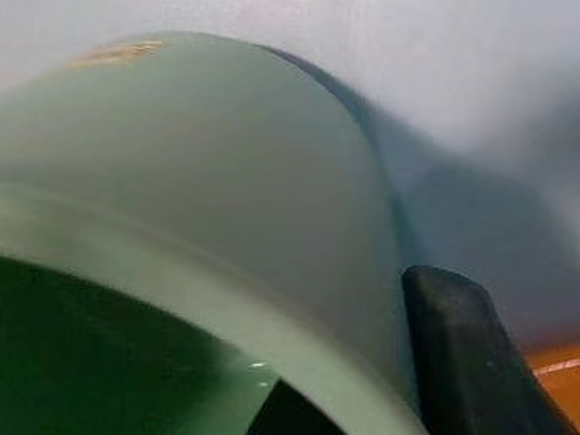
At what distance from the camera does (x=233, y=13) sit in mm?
114

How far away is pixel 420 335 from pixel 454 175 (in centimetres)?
6.0

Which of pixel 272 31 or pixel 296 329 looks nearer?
pixel 296 329

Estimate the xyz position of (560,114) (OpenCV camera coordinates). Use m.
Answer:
(0.049, -0.019, 0.111)

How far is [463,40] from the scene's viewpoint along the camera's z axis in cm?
10.9

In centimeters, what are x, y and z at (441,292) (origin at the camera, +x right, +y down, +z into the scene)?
(1.7, 0.8, 7.0)

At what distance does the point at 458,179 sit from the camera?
119 millimetres

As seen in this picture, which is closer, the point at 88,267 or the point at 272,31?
the point at 88,267

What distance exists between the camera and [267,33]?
114mm

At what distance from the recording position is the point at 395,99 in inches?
4.52

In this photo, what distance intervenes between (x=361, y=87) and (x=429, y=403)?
7.0 cm

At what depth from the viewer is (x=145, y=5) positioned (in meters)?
0.12

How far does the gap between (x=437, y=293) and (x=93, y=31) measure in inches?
3.40

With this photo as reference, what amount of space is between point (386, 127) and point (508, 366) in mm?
66

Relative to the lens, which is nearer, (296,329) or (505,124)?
(296,329)

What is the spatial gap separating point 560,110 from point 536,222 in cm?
2.3

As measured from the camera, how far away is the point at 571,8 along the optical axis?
4.08 inches

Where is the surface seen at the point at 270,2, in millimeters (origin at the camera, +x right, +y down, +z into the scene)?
(-3, -38, 112)

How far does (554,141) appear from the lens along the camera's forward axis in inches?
4.48

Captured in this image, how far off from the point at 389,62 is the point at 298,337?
7.7 centimetres

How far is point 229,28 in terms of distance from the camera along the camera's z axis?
0.12 m
